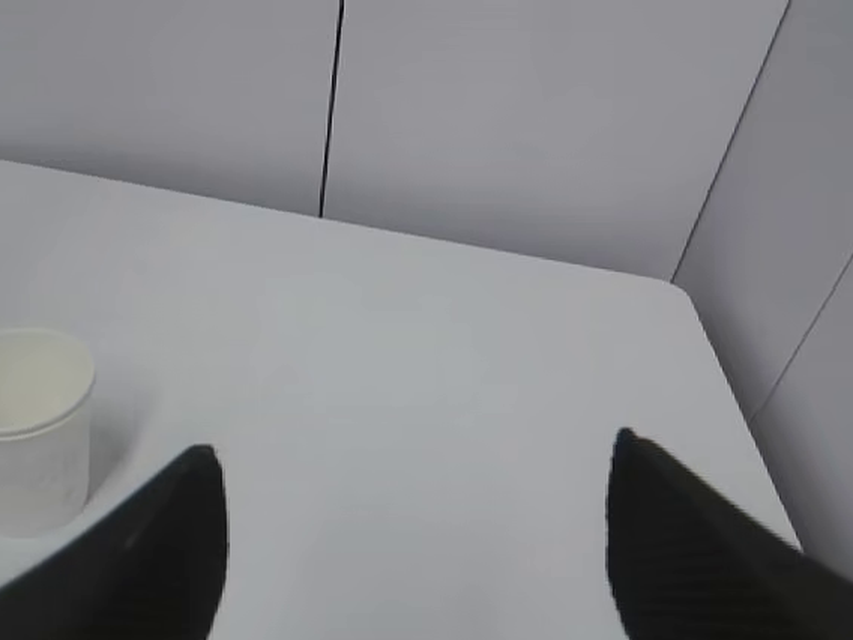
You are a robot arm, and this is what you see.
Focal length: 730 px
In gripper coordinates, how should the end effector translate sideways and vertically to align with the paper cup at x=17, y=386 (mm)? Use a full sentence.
The sideways and vertical offset from the gripper's axis to the paper cup at x=17, y=386 is 207 mm to the left and 115 mm down.

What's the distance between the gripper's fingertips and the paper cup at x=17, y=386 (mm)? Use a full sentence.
The straight-line distance between the gripper tips and the paper cup at x=17, y=386 is 345 mm.

